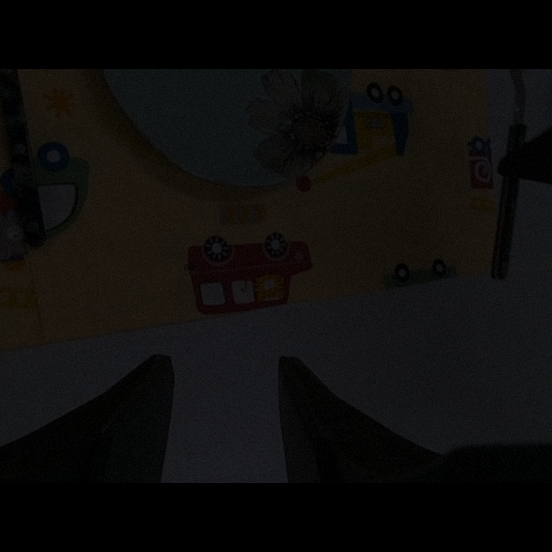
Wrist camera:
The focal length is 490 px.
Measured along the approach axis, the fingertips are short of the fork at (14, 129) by 7 inches.
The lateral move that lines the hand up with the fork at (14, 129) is 5 inches left.
